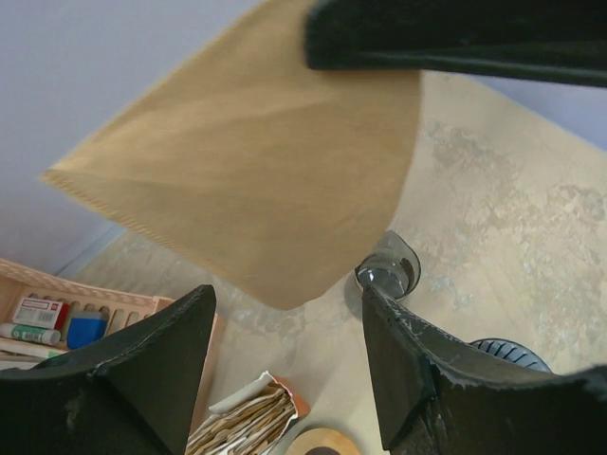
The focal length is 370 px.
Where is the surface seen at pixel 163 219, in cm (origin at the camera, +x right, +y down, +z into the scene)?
(-4.3, -0.3, 10.9)

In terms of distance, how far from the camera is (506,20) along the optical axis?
7.8 cm

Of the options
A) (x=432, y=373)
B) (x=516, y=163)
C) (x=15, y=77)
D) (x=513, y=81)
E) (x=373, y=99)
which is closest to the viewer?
(x=432, y=373)

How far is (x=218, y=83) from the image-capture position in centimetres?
8.9

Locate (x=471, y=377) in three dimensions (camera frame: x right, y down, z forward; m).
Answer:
(0.027, 0.024, 0.061)

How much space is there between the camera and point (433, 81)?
0.67m

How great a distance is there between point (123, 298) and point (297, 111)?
1.604 feet

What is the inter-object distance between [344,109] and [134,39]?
1.547ft

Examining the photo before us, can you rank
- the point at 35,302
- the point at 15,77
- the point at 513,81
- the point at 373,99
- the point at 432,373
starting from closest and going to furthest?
the point at 432,373
the point at 373,99
the point at 15,77
the point at 35,302
the point at 513,81

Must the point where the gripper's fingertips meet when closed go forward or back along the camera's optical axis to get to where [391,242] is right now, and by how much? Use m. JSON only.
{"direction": "forward", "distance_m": 0.275}

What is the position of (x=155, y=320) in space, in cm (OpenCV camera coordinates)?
(-4.2, 2.5, 10.1)

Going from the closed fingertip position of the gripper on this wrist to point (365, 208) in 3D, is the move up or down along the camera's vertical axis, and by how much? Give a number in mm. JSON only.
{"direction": "up", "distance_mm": 32}

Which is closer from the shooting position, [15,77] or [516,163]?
[15,77]

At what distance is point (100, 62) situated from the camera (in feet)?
1.44

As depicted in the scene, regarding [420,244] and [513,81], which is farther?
[513,81]

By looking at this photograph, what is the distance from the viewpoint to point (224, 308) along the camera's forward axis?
0.53 m

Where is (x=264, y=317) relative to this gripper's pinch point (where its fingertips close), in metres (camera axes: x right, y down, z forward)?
(-0.054, 0.097, 0.373)

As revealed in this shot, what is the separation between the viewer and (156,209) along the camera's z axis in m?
0.11

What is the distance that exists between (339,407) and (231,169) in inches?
17.45

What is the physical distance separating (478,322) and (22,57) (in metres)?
0.62

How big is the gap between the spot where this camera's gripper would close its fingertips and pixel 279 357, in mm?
380

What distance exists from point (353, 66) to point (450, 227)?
512 millimetres

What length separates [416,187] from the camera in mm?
586

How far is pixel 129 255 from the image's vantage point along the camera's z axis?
22.53 inches

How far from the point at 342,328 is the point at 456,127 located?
0.39 m

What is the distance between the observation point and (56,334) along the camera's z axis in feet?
1.68

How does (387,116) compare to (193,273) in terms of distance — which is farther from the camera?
(193,273)
